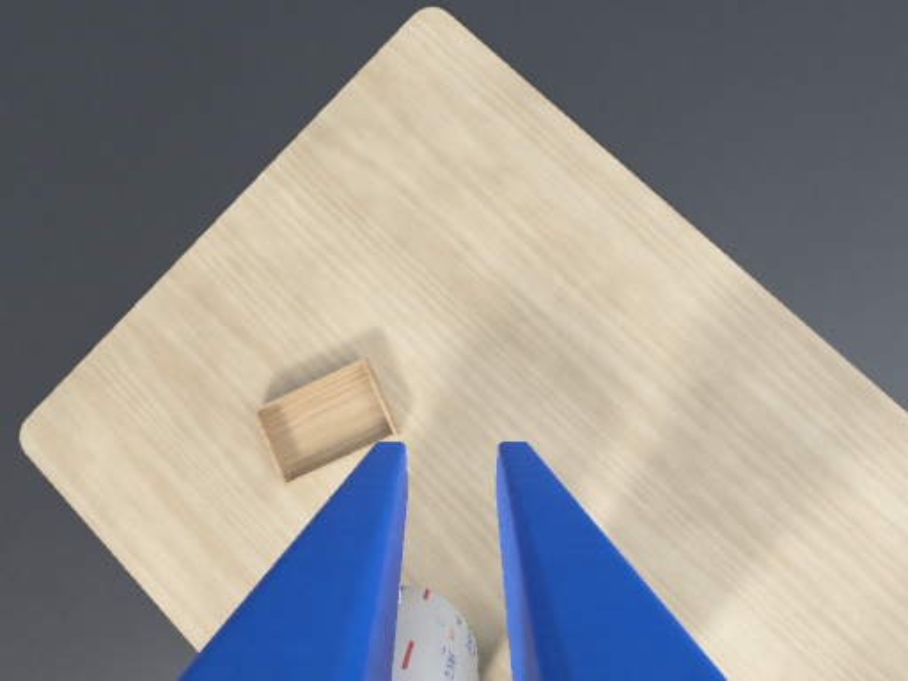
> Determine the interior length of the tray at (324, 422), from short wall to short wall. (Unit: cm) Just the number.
6.2
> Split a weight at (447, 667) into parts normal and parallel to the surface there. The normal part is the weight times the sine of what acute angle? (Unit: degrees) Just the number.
0
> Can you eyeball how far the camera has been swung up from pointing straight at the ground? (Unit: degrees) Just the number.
6
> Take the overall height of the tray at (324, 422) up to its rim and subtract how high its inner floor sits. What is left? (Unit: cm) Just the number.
0.8
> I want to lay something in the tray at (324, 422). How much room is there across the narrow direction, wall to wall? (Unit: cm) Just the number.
4.1
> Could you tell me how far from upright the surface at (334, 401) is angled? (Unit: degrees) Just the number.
90
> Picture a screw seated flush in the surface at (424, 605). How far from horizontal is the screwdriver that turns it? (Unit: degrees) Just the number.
1
